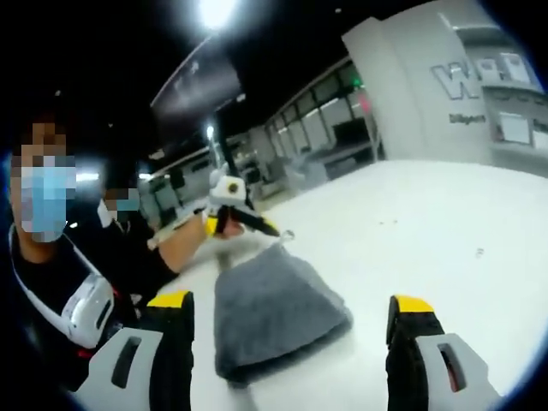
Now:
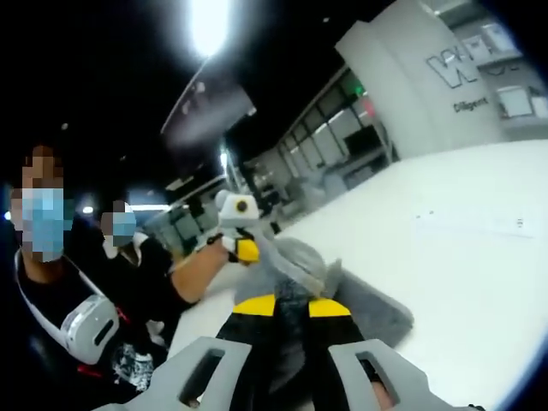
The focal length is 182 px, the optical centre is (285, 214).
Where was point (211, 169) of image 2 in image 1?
[195, 144]
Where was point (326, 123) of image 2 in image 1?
[318, 109]
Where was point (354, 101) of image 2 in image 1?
[350, 92]
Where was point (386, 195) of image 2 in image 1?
[357, 199]
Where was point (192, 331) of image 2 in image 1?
hidden
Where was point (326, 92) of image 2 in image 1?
[324, 79]
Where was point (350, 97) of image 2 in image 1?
[347, 87]
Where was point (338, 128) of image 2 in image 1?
[329, 115]
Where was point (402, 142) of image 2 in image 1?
[391, 142]
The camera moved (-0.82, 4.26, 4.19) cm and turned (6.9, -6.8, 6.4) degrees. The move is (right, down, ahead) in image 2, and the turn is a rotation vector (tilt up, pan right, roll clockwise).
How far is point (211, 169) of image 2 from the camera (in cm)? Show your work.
Same point in image 1: (195, 144)
Lens distortion: too large to triangulate
Depth by eye: about 448.5 cm
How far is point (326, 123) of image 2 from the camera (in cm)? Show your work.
Same point in image 1: (318, 109)
Lens distortion: too large to triangulate
Depth by eye: about 398.2 cm
